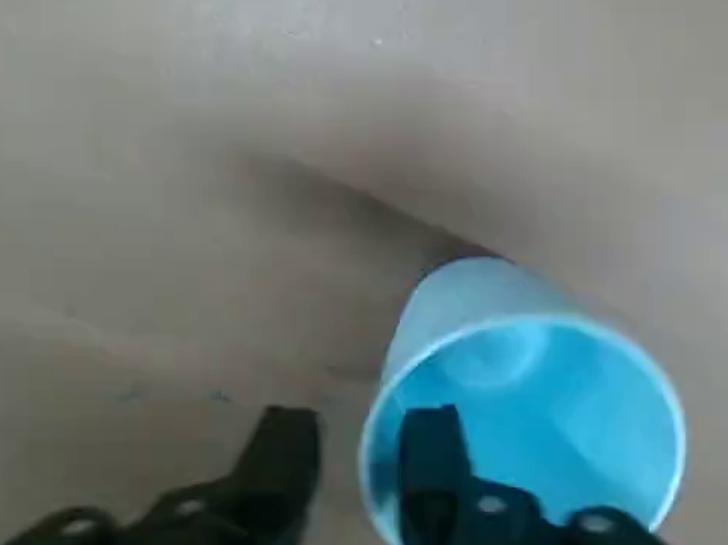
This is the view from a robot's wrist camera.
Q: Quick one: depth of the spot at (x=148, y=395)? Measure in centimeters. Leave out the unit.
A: 22.5
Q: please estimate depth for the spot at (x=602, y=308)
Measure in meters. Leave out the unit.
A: 0.213
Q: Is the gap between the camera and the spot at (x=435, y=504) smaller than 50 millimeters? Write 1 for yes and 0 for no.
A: 0
